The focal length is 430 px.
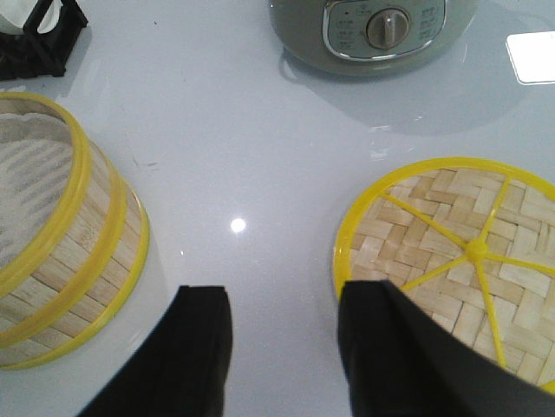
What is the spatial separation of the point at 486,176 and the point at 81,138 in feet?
1.155

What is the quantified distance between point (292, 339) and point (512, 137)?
0.980ft

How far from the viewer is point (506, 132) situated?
441 mm

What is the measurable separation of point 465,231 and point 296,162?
184 millimetres

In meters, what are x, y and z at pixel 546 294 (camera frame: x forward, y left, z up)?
(0.320, -0.202, -0.071)

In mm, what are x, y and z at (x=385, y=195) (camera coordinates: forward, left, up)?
(397, -103, 3)

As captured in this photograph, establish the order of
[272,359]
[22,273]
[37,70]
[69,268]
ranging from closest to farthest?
[22,273], [69,268], [272,359], [37,70]

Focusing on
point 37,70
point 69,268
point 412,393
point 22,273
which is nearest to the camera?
point 412,393

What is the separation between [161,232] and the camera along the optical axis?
437 millimetres

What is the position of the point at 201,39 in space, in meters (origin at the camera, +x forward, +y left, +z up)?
(0.595, 0.101, 0.220)

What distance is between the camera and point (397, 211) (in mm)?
380

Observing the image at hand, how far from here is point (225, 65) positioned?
0.559 metres

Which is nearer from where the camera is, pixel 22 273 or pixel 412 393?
pixel 412 393

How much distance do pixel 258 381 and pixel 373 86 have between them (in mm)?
343

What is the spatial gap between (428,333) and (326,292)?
11.89 inches

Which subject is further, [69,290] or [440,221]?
[440,221]

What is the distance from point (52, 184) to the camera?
0.368 metres

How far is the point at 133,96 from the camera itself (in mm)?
552

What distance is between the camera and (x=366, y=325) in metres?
0.092

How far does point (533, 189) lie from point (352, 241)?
16.4 centimetres

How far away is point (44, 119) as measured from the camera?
393mm

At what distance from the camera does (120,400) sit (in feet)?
0.226

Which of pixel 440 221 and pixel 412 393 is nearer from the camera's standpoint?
pixel 412 393
